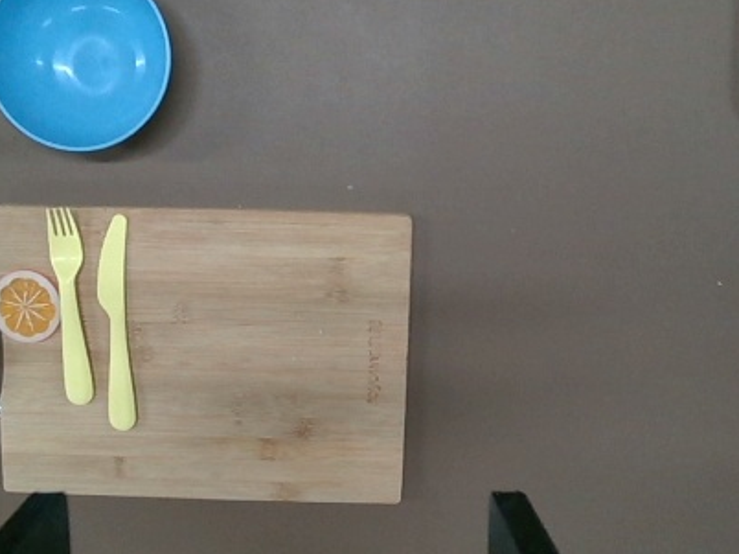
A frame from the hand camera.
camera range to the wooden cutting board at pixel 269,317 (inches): 22.2
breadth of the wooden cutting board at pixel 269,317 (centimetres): 32.1
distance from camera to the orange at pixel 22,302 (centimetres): 56.1
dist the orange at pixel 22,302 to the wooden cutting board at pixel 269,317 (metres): 0.195
